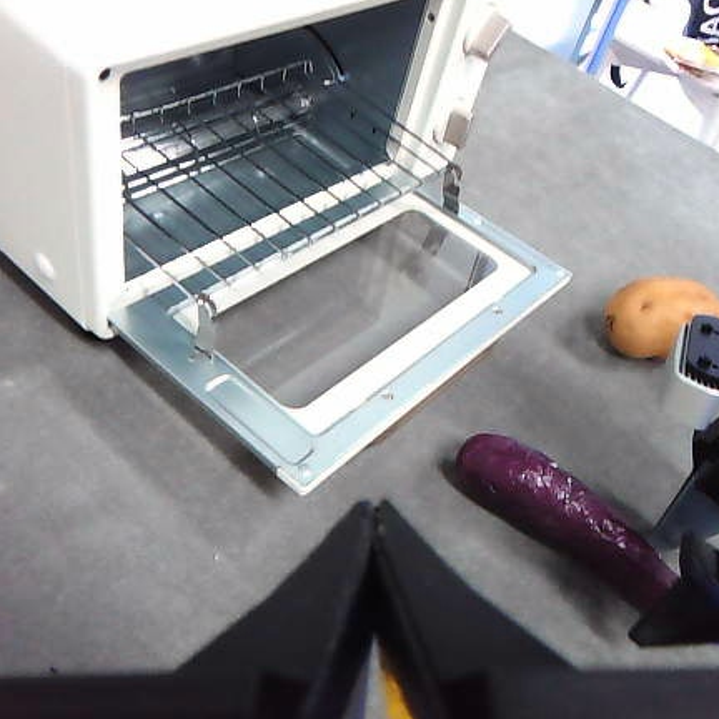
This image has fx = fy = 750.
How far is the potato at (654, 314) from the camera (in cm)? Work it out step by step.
Real size ~ 8.0 cm
Opposite edges: (611, 342), (702, 285)
Size in the image = sqrt((702 - 611)**2 + (342 - 285)**2) = 107 px
Depth = focal length * real size / size in the image = 750 * 8.0 / 107 = 56.1 cm
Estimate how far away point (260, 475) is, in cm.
44.2
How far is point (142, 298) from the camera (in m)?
0.451
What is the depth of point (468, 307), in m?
0.514
